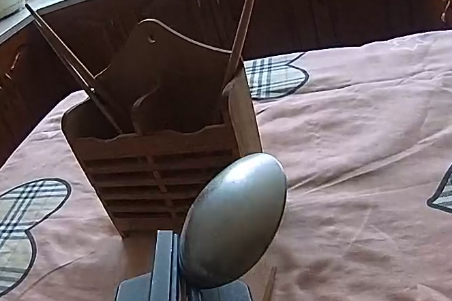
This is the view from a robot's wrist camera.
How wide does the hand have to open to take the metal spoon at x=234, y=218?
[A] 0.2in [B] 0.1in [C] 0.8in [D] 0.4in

C

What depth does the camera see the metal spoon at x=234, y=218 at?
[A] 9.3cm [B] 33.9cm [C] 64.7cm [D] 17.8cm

A

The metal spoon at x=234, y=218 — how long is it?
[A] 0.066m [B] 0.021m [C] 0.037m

C

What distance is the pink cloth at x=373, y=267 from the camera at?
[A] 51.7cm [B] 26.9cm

B

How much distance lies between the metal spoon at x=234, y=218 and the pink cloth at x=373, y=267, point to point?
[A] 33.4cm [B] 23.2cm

B

